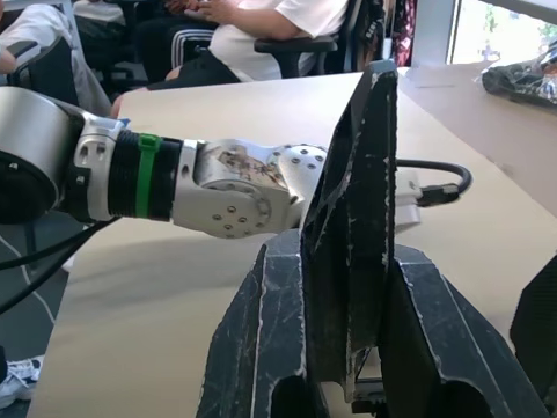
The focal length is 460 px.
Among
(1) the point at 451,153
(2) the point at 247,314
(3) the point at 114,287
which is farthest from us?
(1) the point at 451,153

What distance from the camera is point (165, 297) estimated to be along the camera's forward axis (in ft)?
1.046

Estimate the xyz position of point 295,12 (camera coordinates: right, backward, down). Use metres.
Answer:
(0.044, -1.111, -0.487)

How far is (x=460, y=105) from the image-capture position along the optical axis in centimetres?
59.9

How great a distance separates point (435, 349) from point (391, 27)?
1.478m

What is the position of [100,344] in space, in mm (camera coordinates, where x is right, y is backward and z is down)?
(-107, -284, 82)

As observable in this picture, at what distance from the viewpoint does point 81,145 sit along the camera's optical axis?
27.6 cm

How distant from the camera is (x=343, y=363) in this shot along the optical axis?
0.084 meters

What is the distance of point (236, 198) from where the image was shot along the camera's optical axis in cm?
28.6

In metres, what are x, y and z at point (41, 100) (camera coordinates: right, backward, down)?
(-0.138, -0.272, -0.063)

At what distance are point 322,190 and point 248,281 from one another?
0.89 inches

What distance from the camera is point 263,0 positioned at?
3.929 ft

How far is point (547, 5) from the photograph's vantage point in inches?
36.05

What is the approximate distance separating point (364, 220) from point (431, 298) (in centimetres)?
1.6

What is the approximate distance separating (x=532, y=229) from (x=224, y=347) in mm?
365

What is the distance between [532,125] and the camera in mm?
536

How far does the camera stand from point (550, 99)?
0.564m

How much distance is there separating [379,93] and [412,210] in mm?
230

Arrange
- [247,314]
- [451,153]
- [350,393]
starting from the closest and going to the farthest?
[247,314], [350,393], [451,153]

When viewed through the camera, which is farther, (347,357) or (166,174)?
(166,174)

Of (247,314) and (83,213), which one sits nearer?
(247,314)

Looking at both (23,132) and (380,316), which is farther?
(23,132)

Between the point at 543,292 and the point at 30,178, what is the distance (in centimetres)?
25.3
